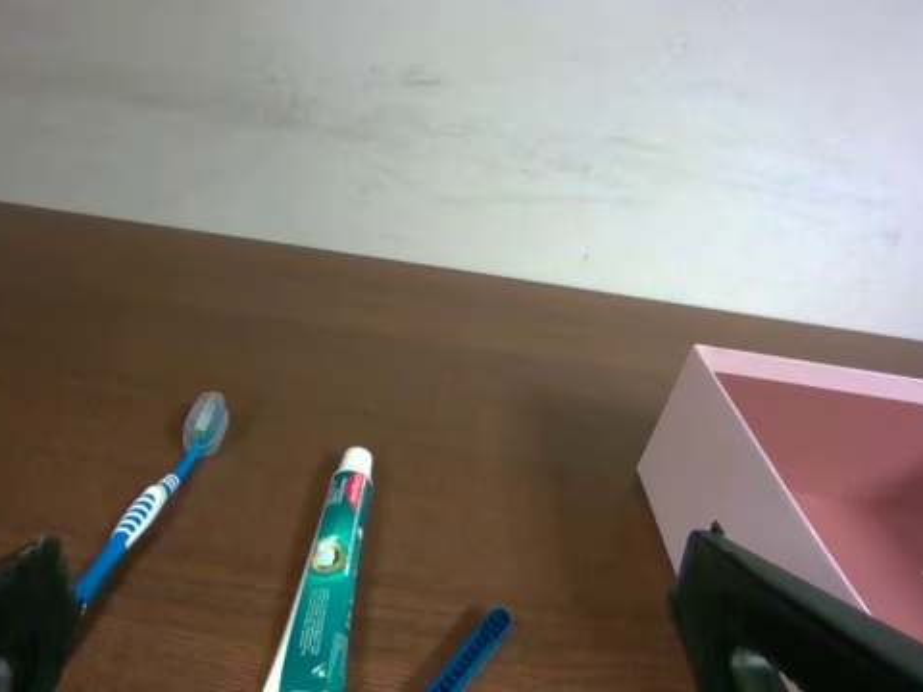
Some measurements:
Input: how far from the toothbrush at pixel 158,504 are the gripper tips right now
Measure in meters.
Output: Close to 0.238 m.
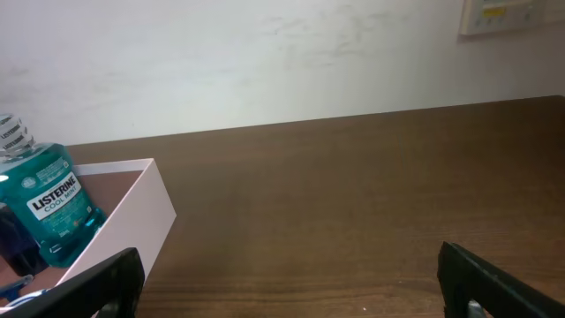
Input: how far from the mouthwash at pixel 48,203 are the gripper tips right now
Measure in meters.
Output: Close to 0.321 m.
